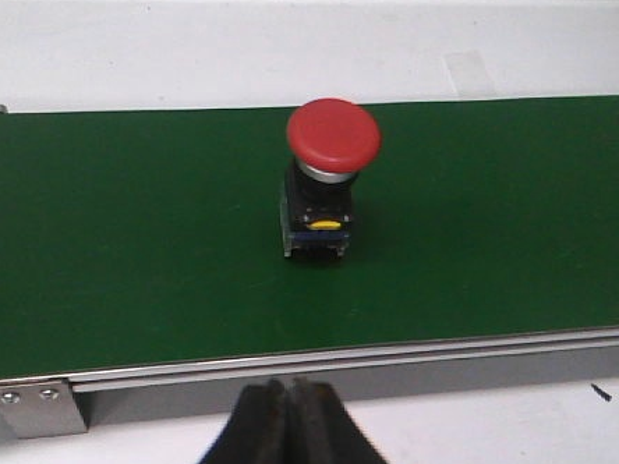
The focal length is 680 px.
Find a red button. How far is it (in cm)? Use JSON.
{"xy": [332, 133], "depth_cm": 27.1}
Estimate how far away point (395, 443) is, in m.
0.361
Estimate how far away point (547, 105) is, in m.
0.401
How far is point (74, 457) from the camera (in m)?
0.341
